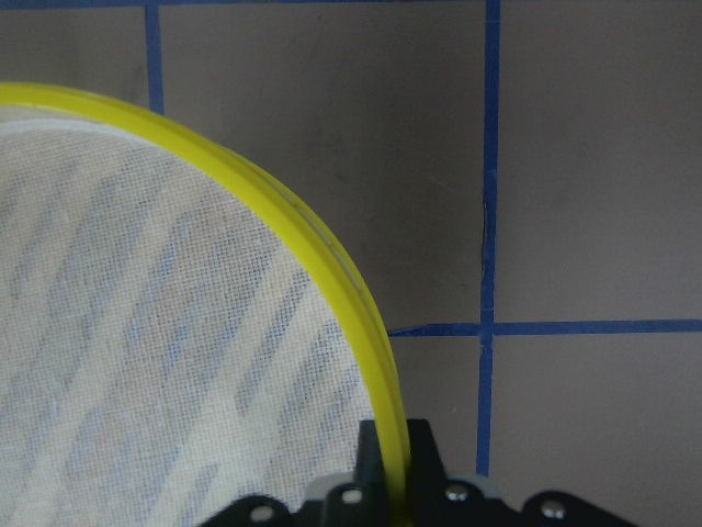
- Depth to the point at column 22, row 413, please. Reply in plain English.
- The camera is 16.4 centimeters from the point at column 22, row 413.
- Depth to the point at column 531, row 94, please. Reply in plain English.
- The camera is 35.5 centimeters from the point at column 531, row 94.
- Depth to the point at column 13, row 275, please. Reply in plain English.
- The camera is 16.0 centimeters from the point at column 13, row 275.
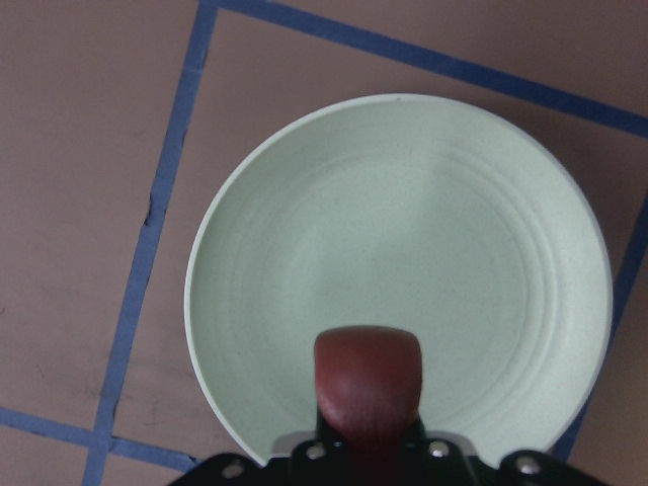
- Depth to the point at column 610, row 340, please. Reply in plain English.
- The camera is 24.4 centimeters from the point at column 610, row 340.
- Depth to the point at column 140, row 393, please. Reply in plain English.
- The camera is 24.9 centimeters from the point at column 140, row 393.
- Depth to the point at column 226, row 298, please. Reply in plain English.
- The camera is 23.2 centimeters from the point at column 226, row 298.
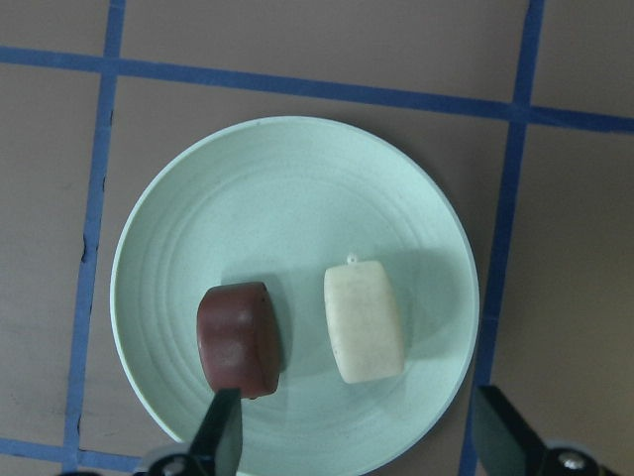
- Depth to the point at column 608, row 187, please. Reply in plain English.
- The camera is 25.6 centimeters from the point at column 608, row 187.
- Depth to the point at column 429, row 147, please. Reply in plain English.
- The camera is 26.1 centimeters from the point at column 429, row 147.
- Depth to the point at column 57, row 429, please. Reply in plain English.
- The camera is 28.3 centimeters from the point at column 57, row 429.
